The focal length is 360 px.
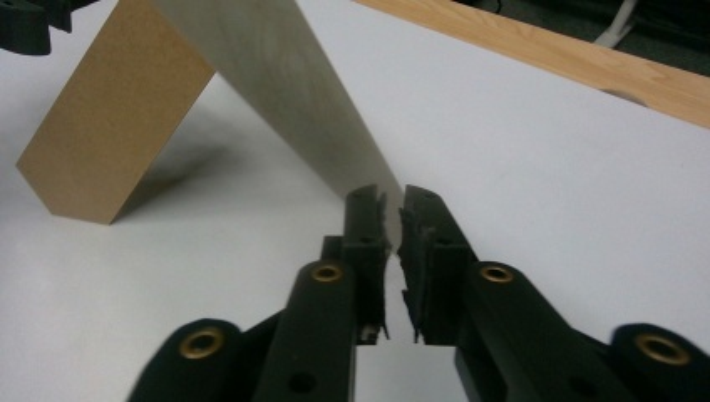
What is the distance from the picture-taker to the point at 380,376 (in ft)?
0.564

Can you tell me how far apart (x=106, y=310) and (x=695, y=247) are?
32.9cm

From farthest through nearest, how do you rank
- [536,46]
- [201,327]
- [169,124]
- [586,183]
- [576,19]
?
[576,19] > [536,46] > [586,183] > [169,124] > [201,327]

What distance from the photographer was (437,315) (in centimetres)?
7.9

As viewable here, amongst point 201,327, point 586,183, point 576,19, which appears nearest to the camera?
point 201,327

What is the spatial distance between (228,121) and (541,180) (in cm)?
23.8

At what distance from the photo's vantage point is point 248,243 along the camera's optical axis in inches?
8.81

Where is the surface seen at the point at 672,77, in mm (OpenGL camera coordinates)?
(280, 109, -317)

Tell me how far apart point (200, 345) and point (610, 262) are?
0.707ft

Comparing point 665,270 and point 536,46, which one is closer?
point 665,270

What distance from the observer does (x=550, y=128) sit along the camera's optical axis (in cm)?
26.3

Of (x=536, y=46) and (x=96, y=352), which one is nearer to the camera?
(x=96, y=352)

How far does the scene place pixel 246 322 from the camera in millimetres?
194

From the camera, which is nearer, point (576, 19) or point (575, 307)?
point (575, 307)

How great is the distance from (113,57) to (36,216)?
6.12 inches

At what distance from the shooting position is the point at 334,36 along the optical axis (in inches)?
14.39

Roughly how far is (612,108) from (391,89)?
0.169 metres

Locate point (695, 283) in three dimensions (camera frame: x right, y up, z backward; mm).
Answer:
(177, -42, -186)

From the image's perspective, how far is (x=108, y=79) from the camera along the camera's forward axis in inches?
6.84

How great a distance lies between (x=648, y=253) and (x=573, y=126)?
106mm

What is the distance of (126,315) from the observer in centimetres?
20.0

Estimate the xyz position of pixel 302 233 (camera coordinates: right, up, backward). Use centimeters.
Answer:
(-3.2, -2.0, -22.5)

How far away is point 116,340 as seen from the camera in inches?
7.56
